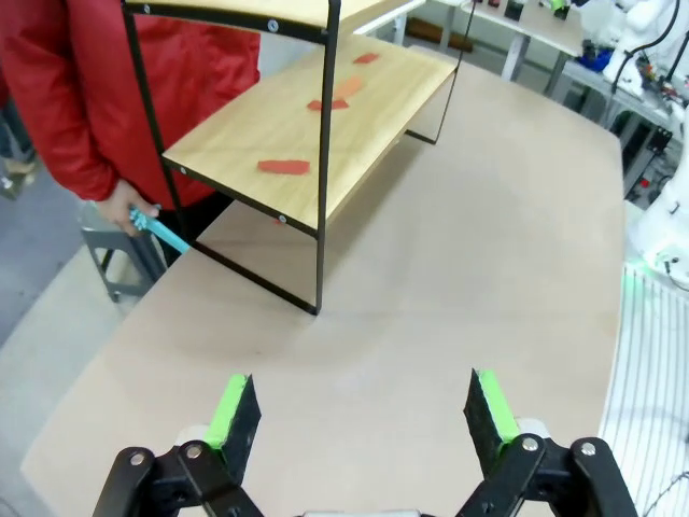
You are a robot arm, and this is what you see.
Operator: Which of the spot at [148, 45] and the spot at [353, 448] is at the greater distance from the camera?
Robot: The spot at [148, 45] lies farther out.
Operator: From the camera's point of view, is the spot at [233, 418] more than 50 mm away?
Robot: Yes.
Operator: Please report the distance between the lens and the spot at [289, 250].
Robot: Estimated at 514 mm.
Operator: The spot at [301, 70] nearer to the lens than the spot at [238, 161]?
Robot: No.
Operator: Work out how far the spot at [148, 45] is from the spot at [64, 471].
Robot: About 574 mm, straight-line.
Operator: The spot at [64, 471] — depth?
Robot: It's roughly 314 mm from the lens.
